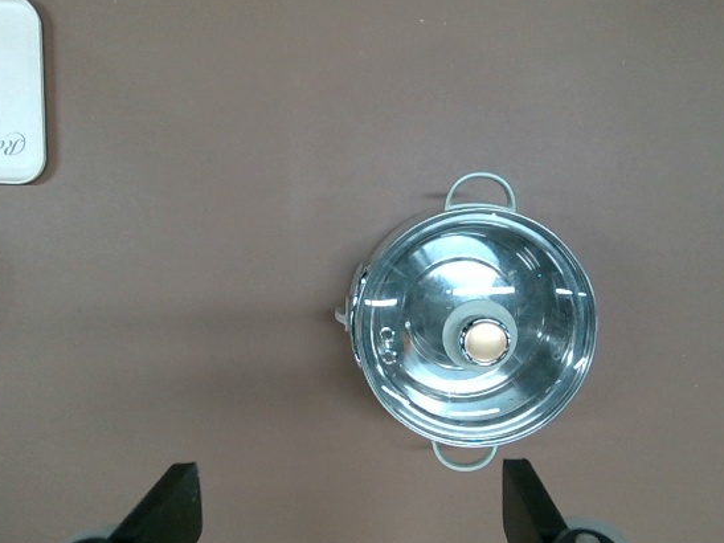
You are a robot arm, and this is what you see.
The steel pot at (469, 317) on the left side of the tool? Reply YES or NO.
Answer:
NO
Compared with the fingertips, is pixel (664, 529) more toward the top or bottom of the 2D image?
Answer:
bottom
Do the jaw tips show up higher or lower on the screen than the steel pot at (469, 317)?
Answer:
lower
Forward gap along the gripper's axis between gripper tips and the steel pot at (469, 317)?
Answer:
307 mm
